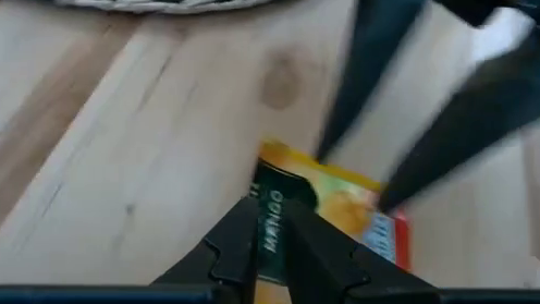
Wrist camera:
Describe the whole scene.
A small, colourful packet with the word MANGO on it lies on a light wooden surface with visible grain and knots. Dark gripper parts reach in from the top right and the bottom of the view. Part of a pale woven-looking rim shows at the top left, and the image is somewhat blurry.
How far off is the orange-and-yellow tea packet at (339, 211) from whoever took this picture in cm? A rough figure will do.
14
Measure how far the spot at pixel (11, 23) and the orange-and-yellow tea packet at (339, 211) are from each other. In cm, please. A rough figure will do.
14
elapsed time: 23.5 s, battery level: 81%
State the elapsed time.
The elapsed time is 23.5 s.
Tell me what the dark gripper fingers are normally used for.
They are normally used for grasping and holding objects so they can be picked up or moved.
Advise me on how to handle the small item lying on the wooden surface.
Grip it gently by its edges so that it isn't crushed or torn.
